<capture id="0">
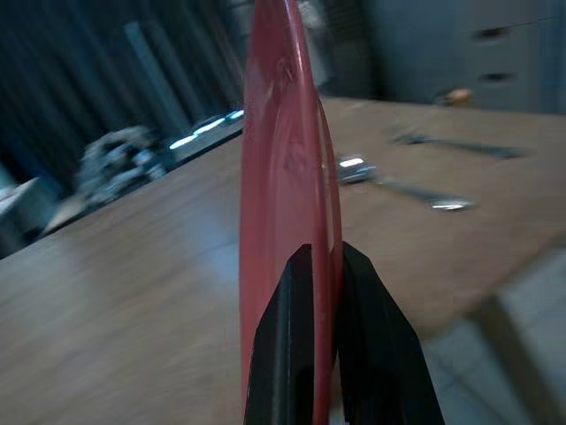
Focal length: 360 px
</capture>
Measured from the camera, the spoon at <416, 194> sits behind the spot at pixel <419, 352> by 24.8cm.
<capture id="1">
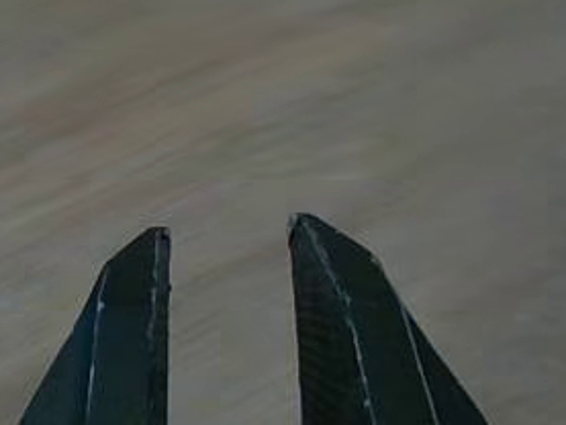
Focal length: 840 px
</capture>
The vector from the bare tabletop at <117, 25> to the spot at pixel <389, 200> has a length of 17.9cm.
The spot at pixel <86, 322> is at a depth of 8.5cm.
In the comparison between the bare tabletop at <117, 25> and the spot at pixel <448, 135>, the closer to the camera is the spot at pixel <448, 135>.
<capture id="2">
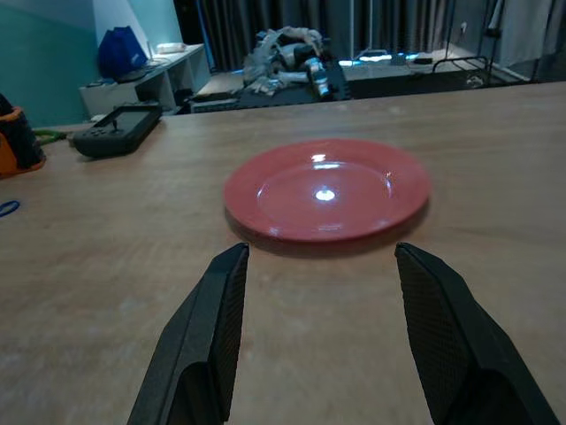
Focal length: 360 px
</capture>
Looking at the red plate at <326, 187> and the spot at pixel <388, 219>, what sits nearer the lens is the spot at pixel <388, 219>.
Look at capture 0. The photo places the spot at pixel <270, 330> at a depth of 7.0cm.
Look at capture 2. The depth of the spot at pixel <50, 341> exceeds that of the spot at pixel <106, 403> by 4.3cm.
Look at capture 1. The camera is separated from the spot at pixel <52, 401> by 7.8cm.
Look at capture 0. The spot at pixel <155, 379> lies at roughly 24.9cm from the camera.
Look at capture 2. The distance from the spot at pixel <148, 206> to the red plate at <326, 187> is 19.7cm.
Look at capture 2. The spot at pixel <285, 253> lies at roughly 29.2cm from the camera.
